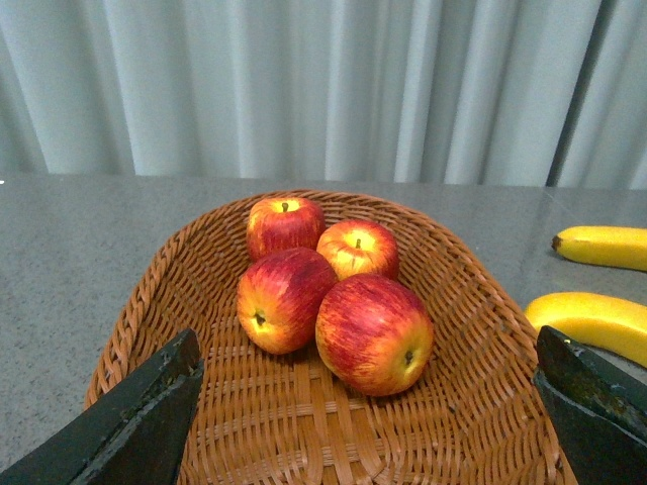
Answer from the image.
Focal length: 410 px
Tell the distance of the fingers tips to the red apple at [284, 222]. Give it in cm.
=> 22.9 centimeters.
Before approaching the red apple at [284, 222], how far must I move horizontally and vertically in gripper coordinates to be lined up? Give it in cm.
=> Left by 3.9 centimeters / down by 7.4 centimeters.
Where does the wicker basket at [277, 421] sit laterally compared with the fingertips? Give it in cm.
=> Left by 3.6 centimeters.
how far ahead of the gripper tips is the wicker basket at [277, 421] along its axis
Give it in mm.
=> 80 millimeters.
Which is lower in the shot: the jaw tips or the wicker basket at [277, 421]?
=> The wicker basket at [277, 421].
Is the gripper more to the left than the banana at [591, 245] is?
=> Yes.
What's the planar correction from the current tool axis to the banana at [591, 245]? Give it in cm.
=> Right by 26.9 centimeters / down by 13.4 centimeters.
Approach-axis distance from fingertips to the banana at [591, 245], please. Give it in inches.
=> 11.1 inches.
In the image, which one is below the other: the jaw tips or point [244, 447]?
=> Point [244, 447].
